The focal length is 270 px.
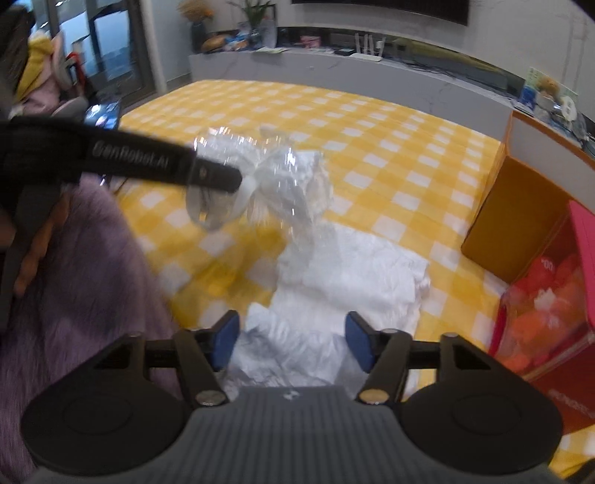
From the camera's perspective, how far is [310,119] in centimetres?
43.6

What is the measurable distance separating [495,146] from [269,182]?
49.1 cm

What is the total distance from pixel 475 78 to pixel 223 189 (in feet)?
6.346

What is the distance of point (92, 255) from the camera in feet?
0.520

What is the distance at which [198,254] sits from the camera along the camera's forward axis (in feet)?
0.810

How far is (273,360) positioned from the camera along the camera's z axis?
128mm

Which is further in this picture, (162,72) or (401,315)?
(162,72)

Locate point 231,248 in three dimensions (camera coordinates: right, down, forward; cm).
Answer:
(-5.7, -0.4, 25.0)

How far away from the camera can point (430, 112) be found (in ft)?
4.483

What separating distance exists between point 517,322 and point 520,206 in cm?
9.2

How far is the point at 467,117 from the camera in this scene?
48.99 inches

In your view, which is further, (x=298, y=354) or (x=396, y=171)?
(x=396, y=171)

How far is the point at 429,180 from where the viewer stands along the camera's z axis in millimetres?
316

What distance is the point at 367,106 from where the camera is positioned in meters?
0.485

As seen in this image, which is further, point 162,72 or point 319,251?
point 162,72

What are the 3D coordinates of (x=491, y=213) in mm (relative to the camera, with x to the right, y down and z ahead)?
(170, -34, 196)

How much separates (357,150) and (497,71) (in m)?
1.695

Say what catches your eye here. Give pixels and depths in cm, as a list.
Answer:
- crumpled white cloth (349,275): 18.9 cm
